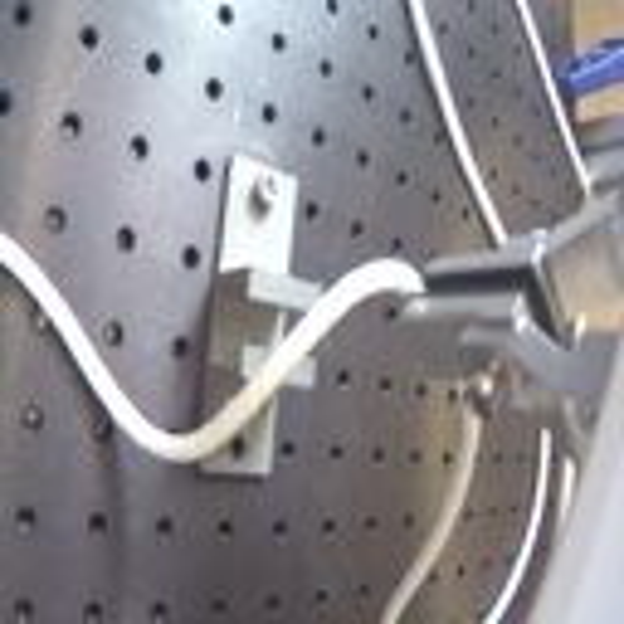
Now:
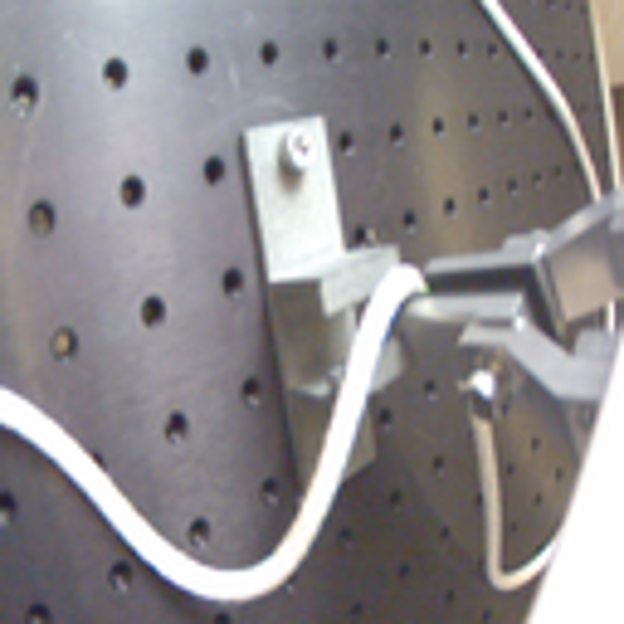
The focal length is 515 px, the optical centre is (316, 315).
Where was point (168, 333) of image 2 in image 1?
[131, 262]
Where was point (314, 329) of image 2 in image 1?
[244, 330]
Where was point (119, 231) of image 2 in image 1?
[121, 168]
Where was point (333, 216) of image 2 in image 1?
[284, 257]
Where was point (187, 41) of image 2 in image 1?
[211, 71]
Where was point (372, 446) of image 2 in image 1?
[270, 462]
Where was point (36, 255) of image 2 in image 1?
[59, 147]
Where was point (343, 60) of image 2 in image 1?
[328, 152]
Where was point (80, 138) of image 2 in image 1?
[115, 91]
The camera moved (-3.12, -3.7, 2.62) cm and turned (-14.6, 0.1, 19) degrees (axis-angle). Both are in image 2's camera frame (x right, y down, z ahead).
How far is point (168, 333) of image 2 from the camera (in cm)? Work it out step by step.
Same point in image 1: (131, 262)
Lens distortion: too large to triangulate
Estimated depth ≈ 13.3 cm
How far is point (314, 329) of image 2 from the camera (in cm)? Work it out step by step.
Same point in image 1: (244, 330)
Lens distortion: small
Corrected for the turn = (244, 330) rotated by (14.6, -0.1, -19) degrees = (229, 223)
Parallax in y = 223 - 329 = -106 px
Pixels from centre = 223 - 315 = -92 px
Depth = (focal length · move down - pixels from centre · move ahead) / parallax = (515 · (-3.7) - (-92) · 2.62) / (-106) = (-1905.5 - (-241.04)) / (-106) = -1664.46 / (-106) = 15.7 cm
